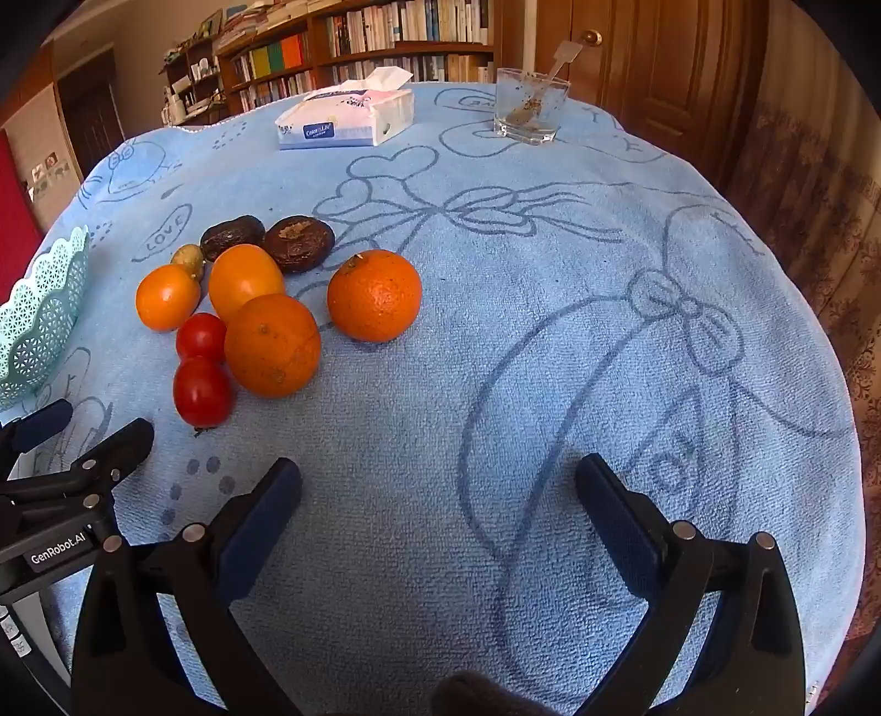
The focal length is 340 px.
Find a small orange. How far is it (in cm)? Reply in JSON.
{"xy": [374, 294], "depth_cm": 12.0}
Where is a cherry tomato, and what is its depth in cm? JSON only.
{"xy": [203, 391], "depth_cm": 10.5}
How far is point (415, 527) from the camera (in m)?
0.10
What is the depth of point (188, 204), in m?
0.24
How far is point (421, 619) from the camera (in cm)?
8.0
